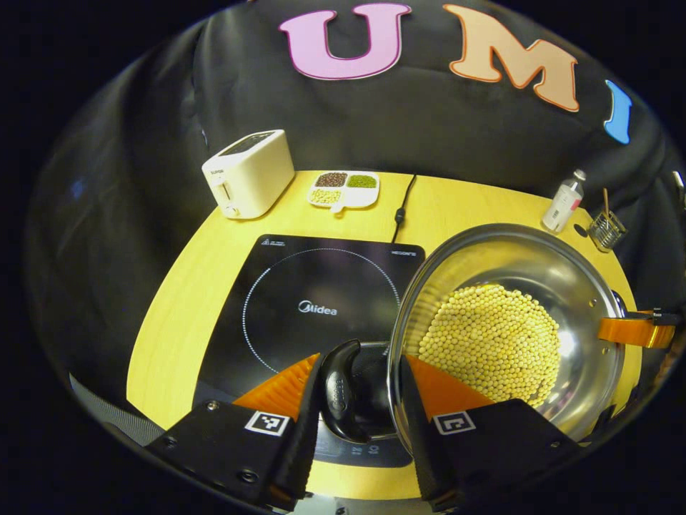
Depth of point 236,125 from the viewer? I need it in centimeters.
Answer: 50.9 cm from the camera.
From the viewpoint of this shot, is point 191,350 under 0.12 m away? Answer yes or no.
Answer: No.
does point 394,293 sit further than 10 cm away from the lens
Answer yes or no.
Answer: Yes.
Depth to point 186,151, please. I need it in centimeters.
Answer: 52.4 cm from the camera.
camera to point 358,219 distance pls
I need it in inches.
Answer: It's about 17.6 in away.
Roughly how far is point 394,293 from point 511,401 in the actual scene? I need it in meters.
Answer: approx 0.221 m
